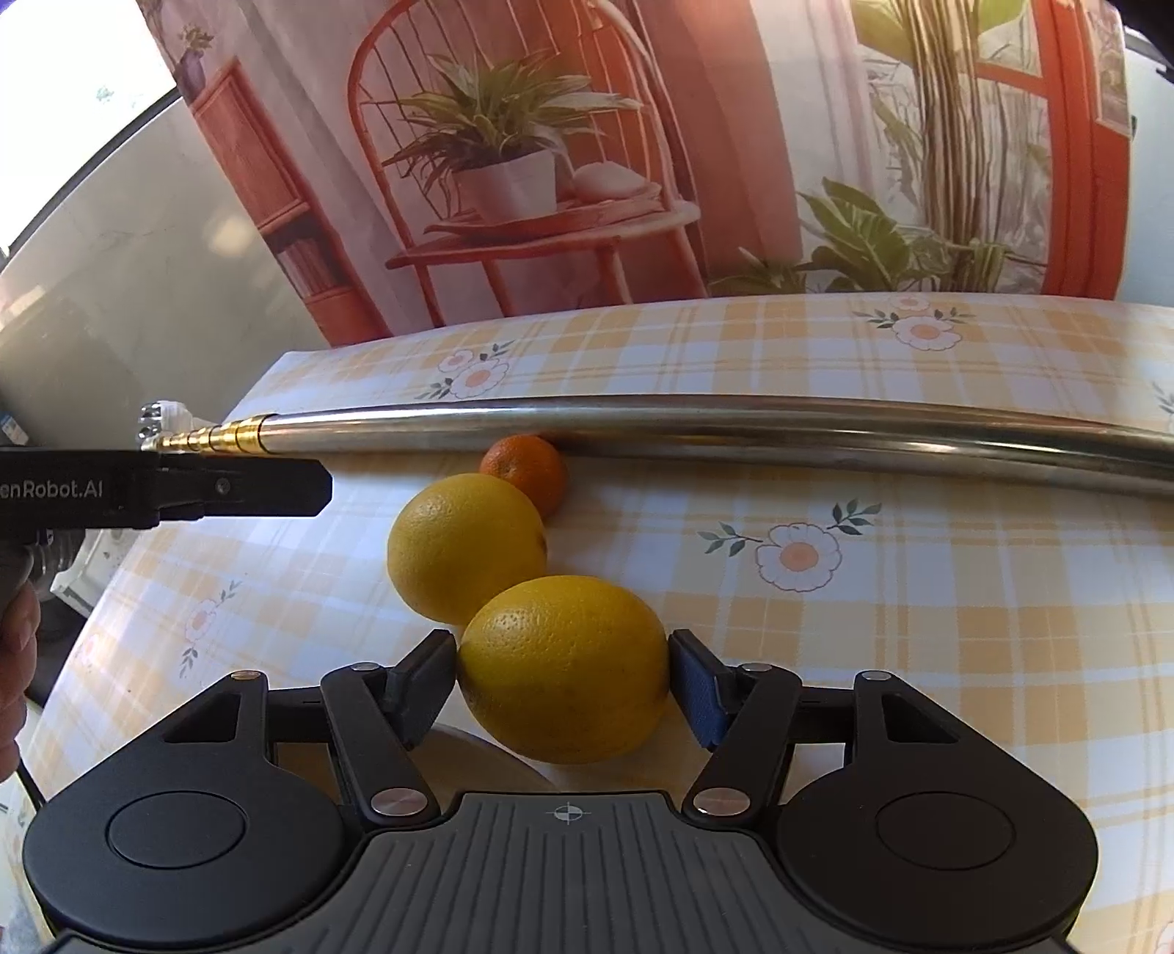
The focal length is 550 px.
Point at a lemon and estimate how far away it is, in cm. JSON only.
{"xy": [564, 660], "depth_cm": 11.6}
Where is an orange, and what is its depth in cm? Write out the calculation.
Location: (523, 461)
Edges: (495, 443), (564, 494)
Size in the image = sqrt((564 - 495)**2 + (494 - 443)**2) = 86 px
True size ~ 3.6 cm
Distance from the camera = focal length * true size / size in the image = 550 * 3.6 / 86 = 23.0 cm
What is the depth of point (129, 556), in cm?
37.6
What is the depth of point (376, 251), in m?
0.731
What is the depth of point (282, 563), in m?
0.284
